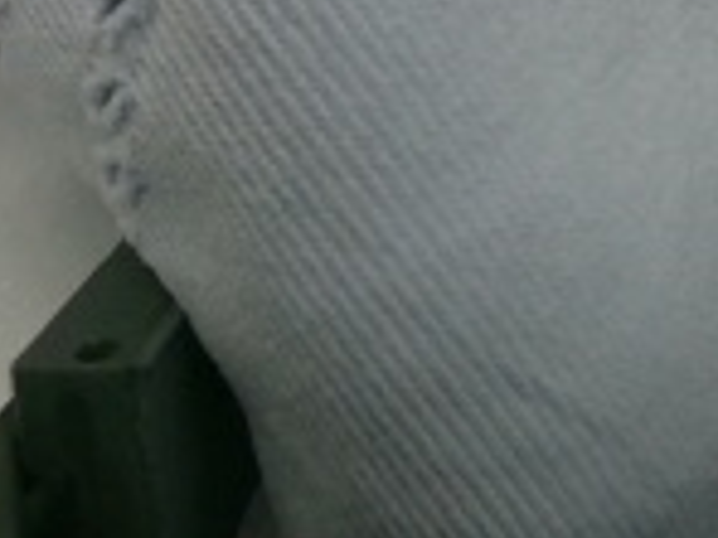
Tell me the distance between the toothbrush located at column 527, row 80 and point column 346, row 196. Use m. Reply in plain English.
This image doesn't seem to have a toothbrush in it.
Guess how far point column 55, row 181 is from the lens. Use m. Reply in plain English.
The depth of point column 55, row 181 is 0.111 m.
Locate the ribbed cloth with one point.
column 574, row 70
